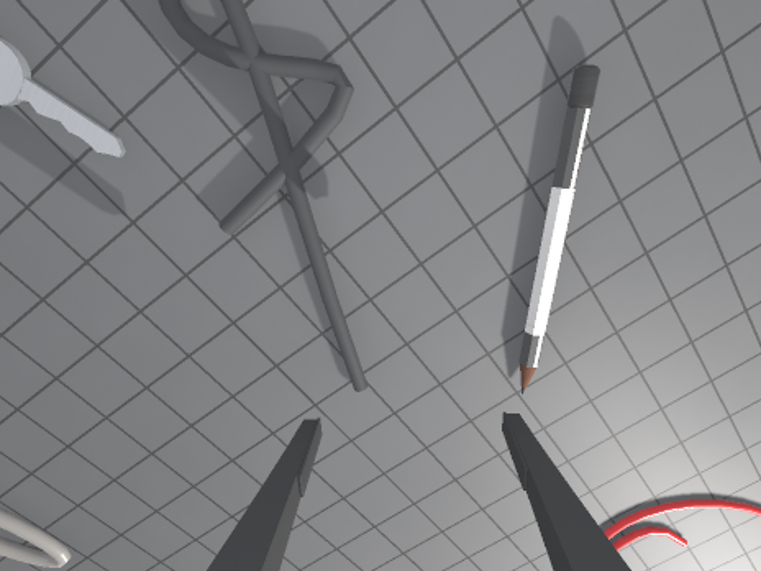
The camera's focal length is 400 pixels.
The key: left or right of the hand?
To line up with the key, the gripper must shift left.
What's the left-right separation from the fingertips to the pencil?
The arm's lateral step to align the jaws with the pencil is 5.4 centimetres to the right.
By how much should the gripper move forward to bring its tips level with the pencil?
Along the tool axis, the pencil sits beyond the tool tip by 3.4 centimetres.
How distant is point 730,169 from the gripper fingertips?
The distance from the fingertips to point 730,169 is 15.1 centimetres.
